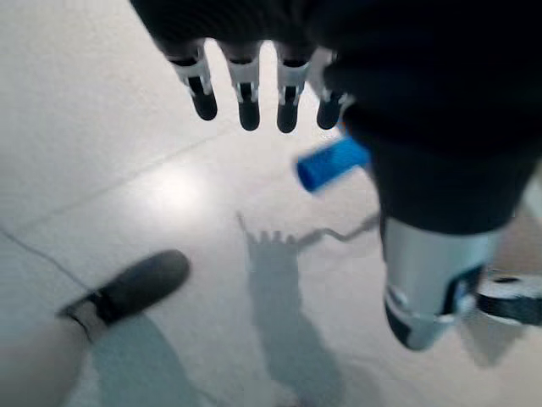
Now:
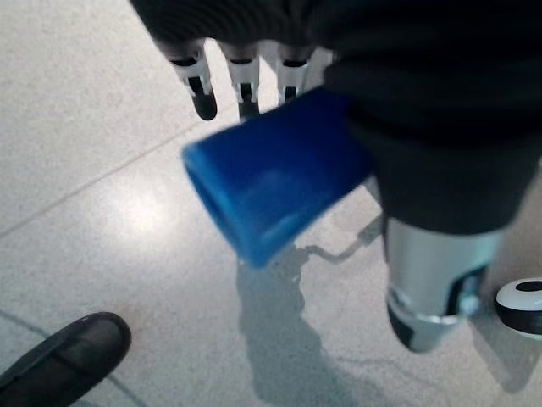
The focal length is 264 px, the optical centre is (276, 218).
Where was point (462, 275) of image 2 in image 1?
on the gripper
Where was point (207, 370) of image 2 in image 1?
[242, 303]
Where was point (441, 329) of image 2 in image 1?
on the gripper
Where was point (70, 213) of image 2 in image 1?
[158, 177]
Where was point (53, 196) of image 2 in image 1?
[147, 163]
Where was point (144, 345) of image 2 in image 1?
[201, 278]
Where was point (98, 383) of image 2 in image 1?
[168, 298]
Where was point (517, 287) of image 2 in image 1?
[496, 281]
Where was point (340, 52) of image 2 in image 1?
on the gripper
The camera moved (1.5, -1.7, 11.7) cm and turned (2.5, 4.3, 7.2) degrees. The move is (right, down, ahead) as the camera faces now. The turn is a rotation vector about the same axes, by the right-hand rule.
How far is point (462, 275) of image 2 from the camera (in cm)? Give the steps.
Match in image 1: it moves with the camera, so can't triangulate
Depth by eye: about 8.6 cm
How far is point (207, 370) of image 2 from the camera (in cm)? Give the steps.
Match in image 1: (242, 303)
Lens distortion: small
With the camera's turn undone = (242, 303) rotated by (-2.5, -4.3, -7.2) degrees = (233, 322)
Shift in y = 322 - 370 = -48 px
Pixels from centre = 322 - 218 = 104 px
Depth = (focal length * move down - pixels from centre * move ahead) / shift = (264 * (-1.7) - 104 * 11.7) / (-48) = (-448.8 - 1216.8) / (-48) = -1665.6 / (-48) = 34.7 cm
